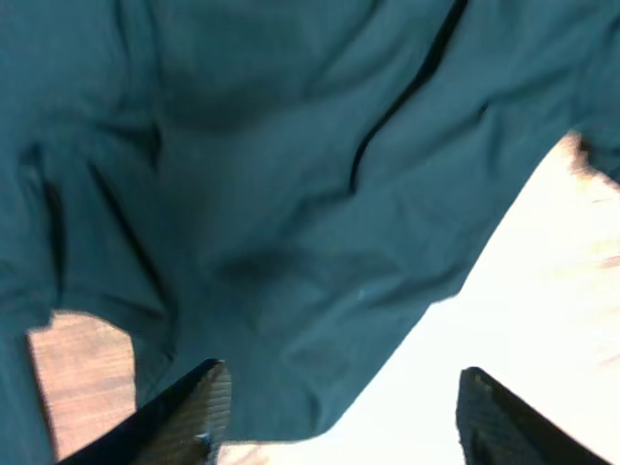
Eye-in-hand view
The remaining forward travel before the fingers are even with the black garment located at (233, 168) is 7.4 inches.
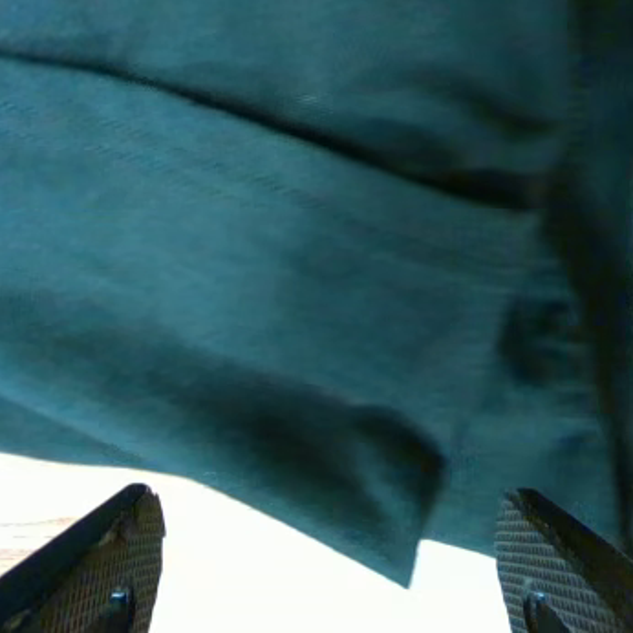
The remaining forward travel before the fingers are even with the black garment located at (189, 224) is 3.5 inches.
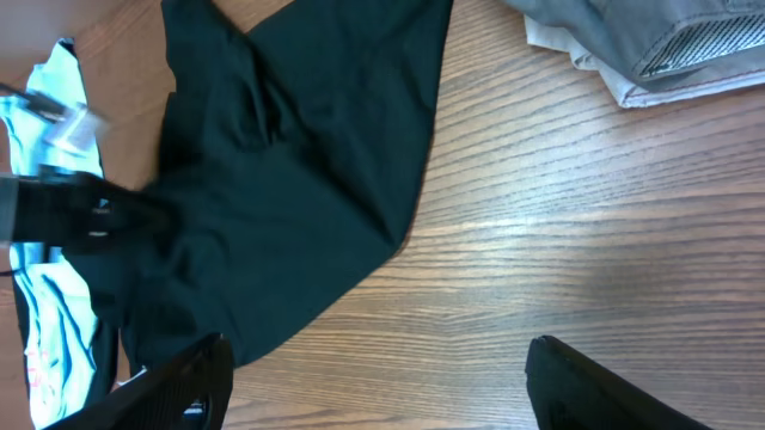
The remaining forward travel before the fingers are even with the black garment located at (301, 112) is 12.5 inches.
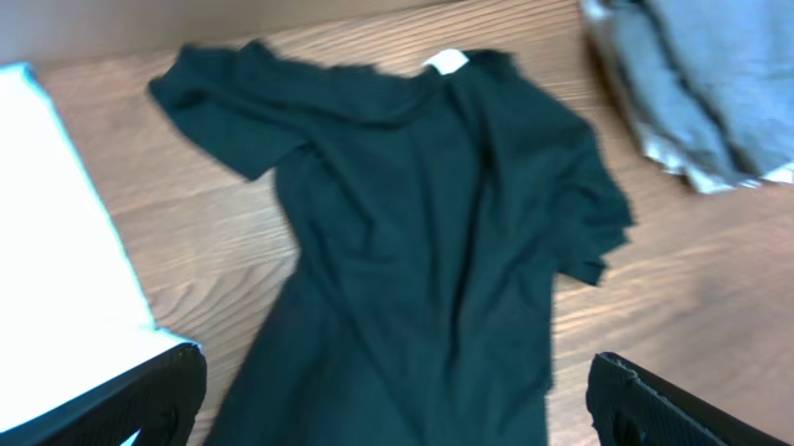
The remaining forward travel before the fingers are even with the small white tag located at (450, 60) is 15.9 inches.
